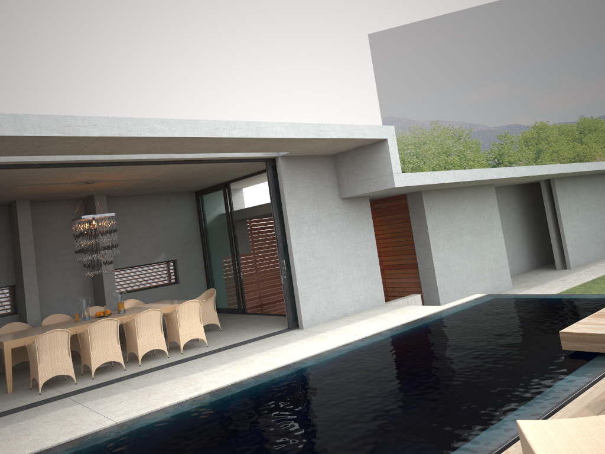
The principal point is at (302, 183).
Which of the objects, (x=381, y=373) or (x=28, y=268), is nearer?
(x=381, y=373)

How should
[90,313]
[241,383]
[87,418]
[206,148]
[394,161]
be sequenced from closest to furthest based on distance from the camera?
[87,418] < [241,383] < [206,148] < [394,161] < [90,313]

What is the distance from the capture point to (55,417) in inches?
247

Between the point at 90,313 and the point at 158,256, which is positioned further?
the point at 158,256

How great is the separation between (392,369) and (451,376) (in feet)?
2.70

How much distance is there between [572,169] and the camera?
14.6 metres

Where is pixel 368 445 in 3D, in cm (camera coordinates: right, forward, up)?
(54, 423, -212)

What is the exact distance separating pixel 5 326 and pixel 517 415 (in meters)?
9.01

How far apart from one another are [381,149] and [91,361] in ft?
20.0

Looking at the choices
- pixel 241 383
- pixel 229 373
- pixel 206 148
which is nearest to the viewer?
pixel 241 383

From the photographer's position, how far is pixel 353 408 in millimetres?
5153

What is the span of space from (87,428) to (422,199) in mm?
8924

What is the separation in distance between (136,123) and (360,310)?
6180 mm

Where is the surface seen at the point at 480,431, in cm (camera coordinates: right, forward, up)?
(143, 419, -199)

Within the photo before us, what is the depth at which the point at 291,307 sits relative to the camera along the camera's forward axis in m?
9.85

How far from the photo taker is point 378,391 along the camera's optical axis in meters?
5.54

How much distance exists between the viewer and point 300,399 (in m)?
5.63

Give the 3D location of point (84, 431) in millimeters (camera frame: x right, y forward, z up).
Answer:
(-2333, 5595, -2663)

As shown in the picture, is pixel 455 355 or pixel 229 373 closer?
pixel 455 355

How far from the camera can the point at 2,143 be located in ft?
19.7

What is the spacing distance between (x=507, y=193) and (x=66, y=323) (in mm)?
14372

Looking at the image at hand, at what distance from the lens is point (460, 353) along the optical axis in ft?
21.5

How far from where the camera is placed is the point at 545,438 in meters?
3.29
